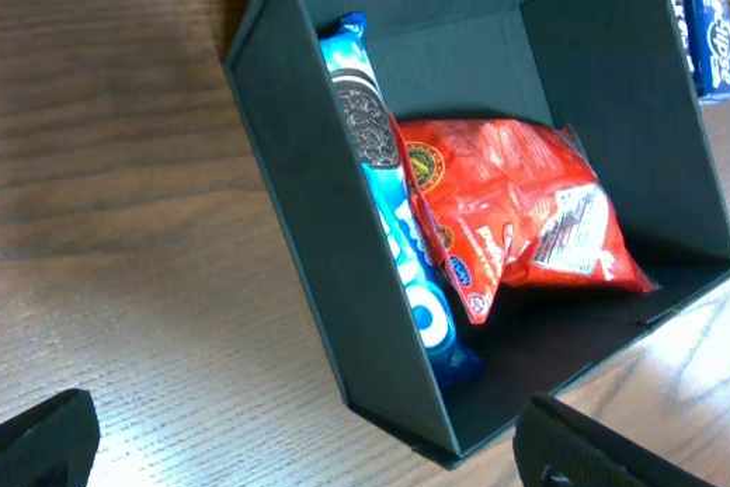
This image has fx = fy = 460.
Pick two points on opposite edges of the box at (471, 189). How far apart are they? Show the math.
True size ≈ 21.4 cm
Endpoints: (292, 254), (696, 109)
Size in the image = √((696 - 292)² + (254 - 109)²) = 429 px
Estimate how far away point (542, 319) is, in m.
0.25
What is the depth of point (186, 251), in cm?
20.7
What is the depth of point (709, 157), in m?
0.23
